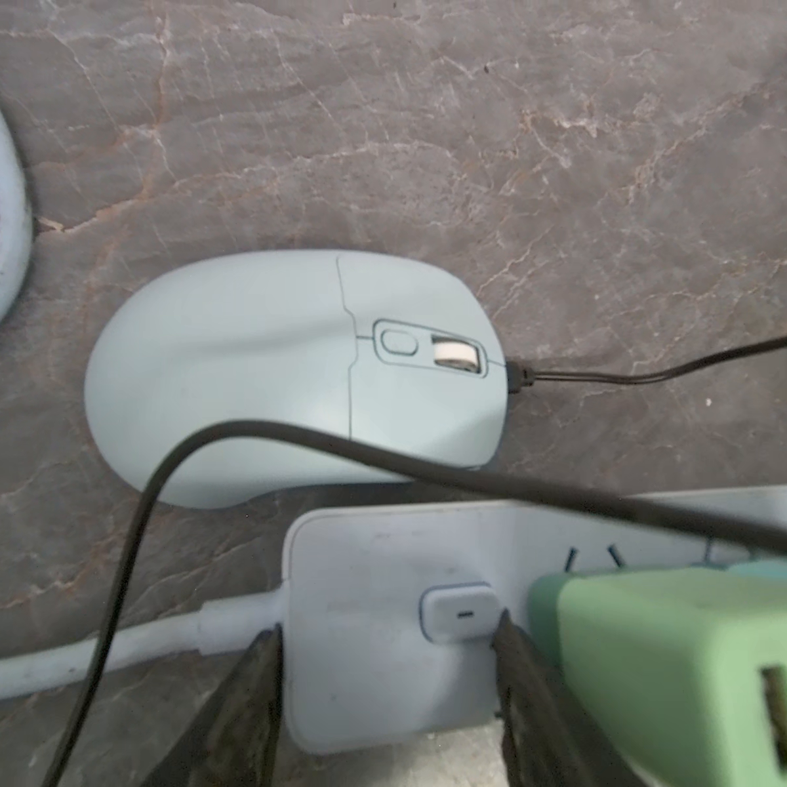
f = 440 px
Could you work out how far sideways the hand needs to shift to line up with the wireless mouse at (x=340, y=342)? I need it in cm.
Left: 1.0 centimetres
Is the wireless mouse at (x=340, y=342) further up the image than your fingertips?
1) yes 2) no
1) yes
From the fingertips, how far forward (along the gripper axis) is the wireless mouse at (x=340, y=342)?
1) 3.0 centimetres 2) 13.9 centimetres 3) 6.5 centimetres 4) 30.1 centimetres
1) 3.0 centimetres
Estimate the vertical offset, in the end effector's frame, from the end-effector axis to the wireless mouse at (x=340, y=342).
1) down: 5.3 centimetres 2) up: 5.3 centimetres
2) up: 5.3 centimetres
